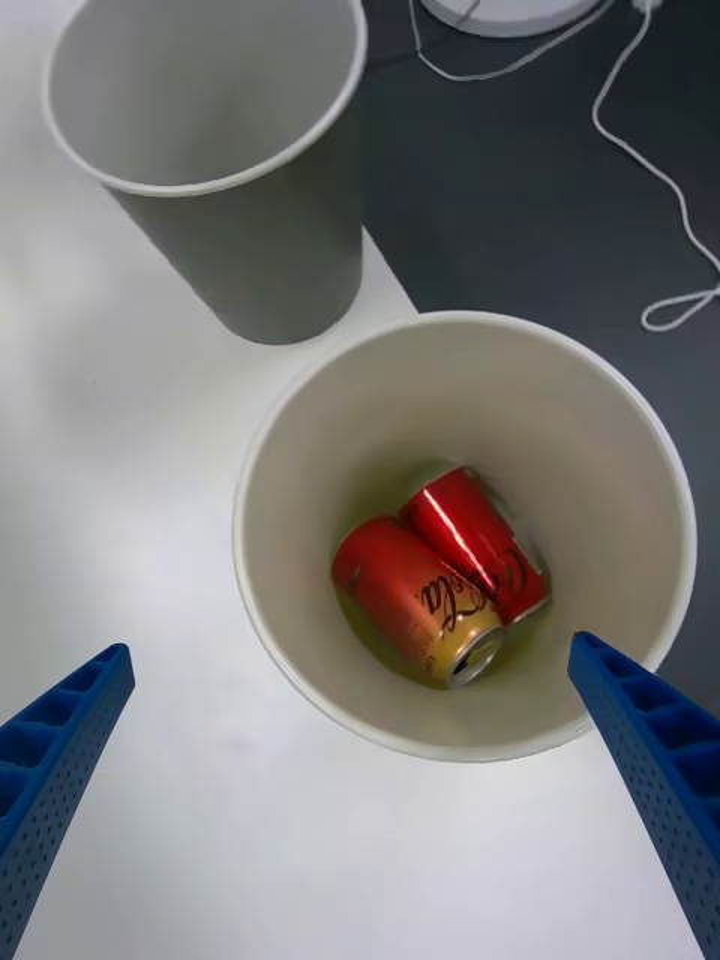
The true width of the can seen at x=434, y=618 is 6 cm.
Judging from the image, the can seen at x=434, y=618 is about 13 cm long.
